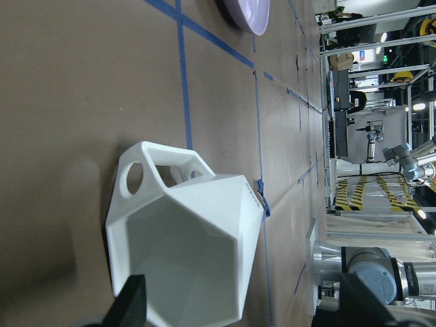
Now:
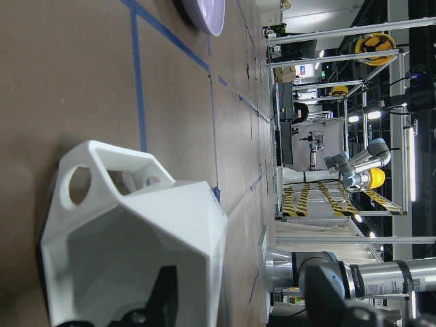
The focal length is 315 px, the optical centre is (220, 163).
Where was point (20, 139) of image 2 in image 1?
[89, 141]
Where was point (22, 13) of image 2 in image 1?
[90, 41]
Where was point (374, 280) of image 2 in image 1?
[430, 279]
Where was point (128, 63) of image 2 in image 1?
[175, 70]
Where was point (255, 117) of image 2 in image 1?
[305, 109]
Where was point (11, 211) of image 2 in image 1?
[84, 198]
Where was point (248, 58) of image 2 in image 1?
[297, 49]
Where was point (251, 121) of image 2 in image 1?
[300, 113]
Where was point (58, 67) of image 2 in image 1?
[118, 81]
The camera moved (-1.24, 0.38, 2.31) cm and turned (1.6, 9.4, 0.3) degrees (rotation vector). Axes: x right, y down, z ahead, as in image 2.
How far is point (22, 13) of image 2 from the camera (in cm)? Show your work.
Same point in image 1: (90, 41)
Lens distortion: small
Corrected for the turn = (90, 41) rotated by (-1.6, -9.4, -0.3) degrees = (26, 42)
Disparity in y = 42 - 13 = 29 px
Pixels from centre = 42 - 163 = -121 px
Depth = (focal length * move down - pixels from centre * move ahead) / disparity = (315 * 0.38 - (-121) * 2.31) / 29 = (119.7 - (-279.51)) / 29 = 399.21 / 29 = 13.8 cm
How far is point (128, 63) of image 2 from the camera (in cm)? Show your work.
Same point in image 1: (175, 70)
Lens distortion: small
Corrected for the turn = (175, 70) rotated by (-1.6, -9.4, -0.3) degrees = (121, 77)
Disparity in y = 77 - 63 = 14 px
Pixels from centre = 77 - 163 = -86 px
Depth = (focal length * move down - pixels from centre * move ahead) / disparity = (315 * 0.38 - (-86) * 2.31) / 14 = (119.7 - (-198.66)) / 14 = 318.36 / 14 = 22.7 cm
